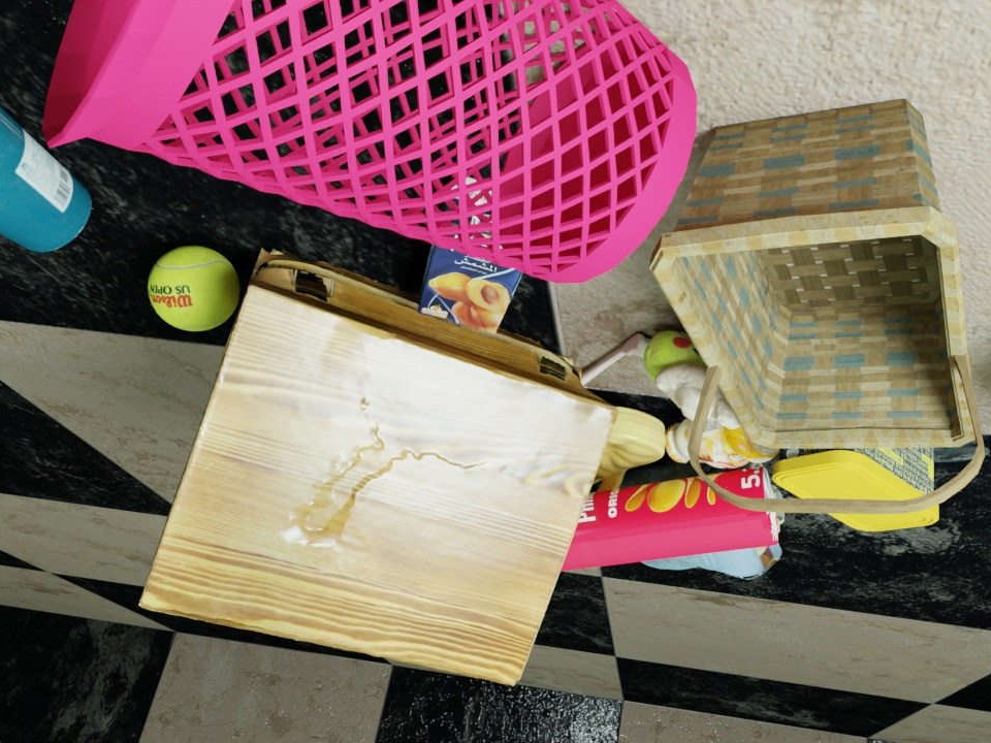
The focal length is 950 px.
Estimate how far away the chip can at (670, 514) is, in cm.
83.1
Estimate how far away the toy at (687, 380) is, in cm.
70.0
